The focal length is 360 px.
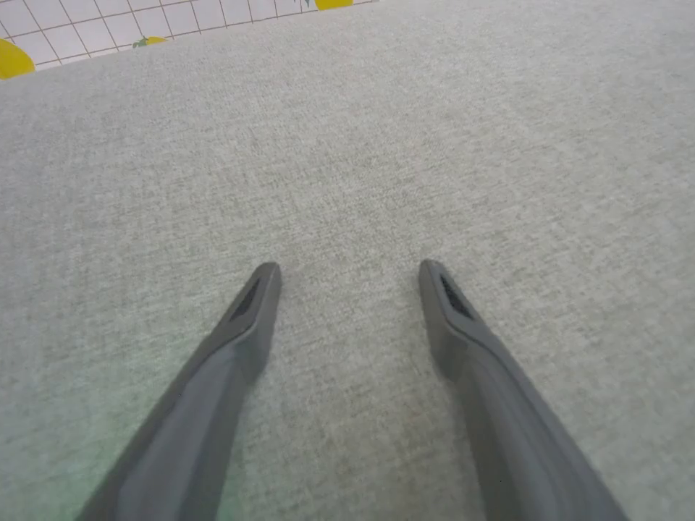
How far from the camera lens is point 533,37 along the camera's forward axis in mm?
191

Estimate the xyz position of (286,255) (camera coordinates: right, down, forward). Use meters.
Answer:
(-0.018, -0.002, 0.105)

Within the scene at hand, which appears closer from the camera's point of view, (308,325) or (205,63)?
(308,325)

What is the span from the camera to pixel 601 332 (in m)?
0.092

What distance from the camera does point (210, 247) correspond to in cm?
10.7

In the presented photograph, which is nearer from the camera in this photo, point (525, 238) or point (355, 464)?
point (355, 464)

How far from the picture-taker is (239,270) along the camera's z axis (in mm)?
102

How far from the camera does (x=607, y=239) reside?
10.8cm

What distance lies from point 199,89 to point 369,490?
0.578ft

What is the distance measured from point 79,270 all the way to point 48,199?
0.041 meters

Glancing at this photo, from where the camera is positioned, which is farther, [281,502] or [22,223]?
[22,223]

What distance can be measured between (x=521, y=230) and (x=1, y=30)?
82.7cm

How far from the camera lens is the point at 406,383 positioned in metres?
0.085

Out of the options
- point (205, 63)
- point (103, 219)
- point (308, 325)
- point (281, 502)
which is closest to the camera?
point (281, 502)

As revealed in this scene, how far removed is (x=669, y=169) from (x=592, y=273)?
0.065m

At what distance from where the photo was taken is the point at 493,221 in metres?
0.112

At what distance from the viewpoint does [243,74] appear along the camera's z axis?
0.173 m

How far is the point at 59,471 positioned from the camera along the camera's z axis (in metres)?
0.074

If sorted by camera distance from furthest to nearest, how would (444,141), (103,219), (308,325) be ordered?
(444,141)
(103,219)
(308,325)

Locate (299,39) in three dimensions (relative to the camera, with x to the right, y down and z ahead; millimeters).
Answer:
(-28, -130, 200)

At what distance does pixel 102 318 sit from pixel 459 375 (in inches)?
3.66

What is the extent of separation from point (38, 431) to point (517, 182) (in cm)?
15.2

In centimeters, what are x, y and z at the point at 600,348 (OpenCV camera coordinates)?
(6.3, 2.2, 8.9)
